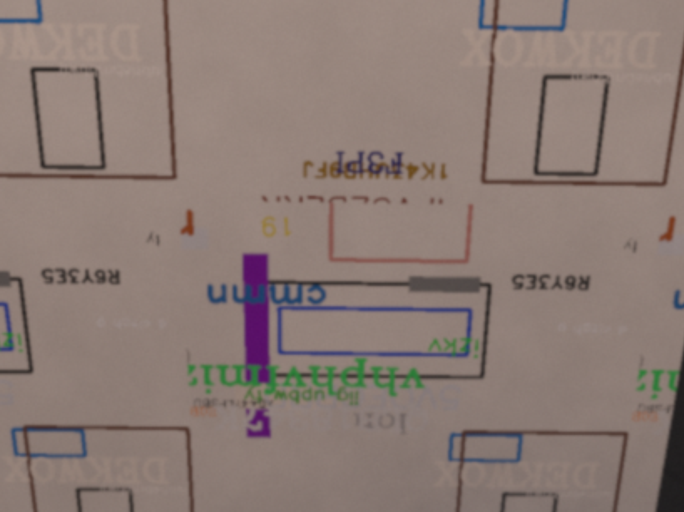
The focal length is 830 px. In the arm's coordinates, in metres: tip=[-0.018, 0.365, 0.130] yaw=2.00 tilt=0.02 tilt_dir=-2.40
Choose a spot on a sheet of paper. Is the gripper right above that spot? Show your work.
Sheet of paper: at (321, 112)
Going straight down, the gripper lands at: (330, 127)
Offset right in the picture ~ -0.003 m
Offset up in the picture ~ 0.003 m
Picture right, in the arm's axes = (cos(yaw), sin(yaw)) = (cos(2.00), sin(2.00)) = (-0.416, 0.909)
Picture up, in the arm's axes = (-sin(yaw), cos(yaw)) = (-0.909, -0.416)
Move = offset right * picture right + offset up * picture up = -0.003 * (-0.416, 0.909) + 0.003 * (-0.909, -0.416) = (-0.001, -0.004) m
Target = tip + move = (-0.018, 0.365) + (-0.001, -0.004) = (-0.019, 0.361) m
Distance to move = sqrt((-0.001)**2 + (-0.004)**2) = 0.004 m
Lined up (within 0.02 m)? 0.004 < 0.02, so yes
